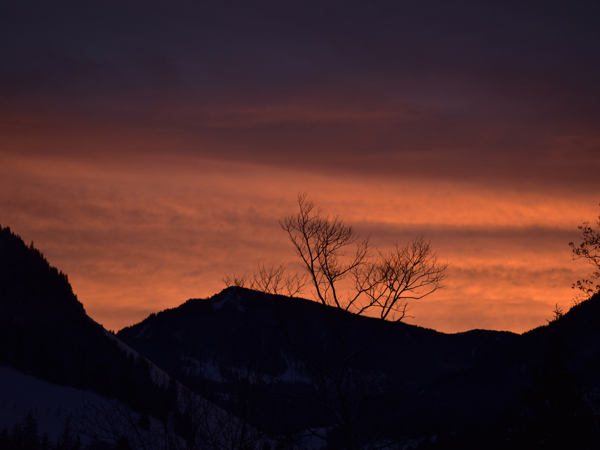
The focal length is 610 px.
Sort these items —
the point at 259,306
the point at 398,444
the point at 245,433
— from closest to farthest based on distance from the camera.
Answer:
1. the point at 259,306
2. the point at 398,444
3. the point at 245,433

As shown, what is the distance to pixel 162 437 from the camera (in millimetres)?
23729

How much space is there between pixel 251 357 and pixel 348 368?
18.4ft

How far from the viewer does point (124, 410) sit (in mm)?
22515

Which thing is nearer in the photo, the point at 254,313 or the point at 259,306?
the point at 259,306

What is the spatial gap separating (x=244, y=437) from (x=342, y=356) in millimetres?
6294

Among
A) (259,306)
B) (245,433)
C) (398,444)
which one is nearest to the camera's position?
(259,306)

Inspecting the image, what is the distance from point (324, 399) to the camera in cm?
1749

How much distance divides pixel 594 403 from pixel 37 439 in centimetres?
7437

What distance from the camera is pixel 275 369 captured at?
2708 centimetres

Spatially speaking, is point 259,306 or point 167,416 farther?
point 167,416

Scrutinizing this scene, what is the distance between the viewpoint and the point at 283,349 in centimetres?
1894

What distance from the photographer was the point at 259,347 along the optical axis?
75.8ft

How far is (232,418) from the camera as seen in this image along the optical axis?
80.8ft

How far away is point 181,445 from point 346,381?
421 inches

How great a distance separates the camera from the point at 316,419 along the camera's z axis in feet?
58.5

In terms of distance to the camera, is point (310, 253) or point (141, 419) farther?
point (141, 419)

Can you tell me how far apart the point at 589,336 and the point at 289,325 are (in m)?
9.27

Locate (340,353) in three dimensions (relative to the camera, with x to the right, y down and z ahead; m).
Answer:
(1.32, 4.16, 19.65)

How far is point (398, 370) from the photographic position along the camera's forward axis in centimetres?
2668

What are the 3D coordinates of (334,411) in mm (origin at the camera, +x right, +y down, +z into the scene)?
(961, 5187, 16898)

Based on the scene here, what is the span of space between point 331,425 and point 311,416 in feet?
3.00

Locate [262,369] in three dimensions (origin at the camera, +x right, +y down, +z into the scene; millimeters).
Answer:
(-1423, 5550, 23399)
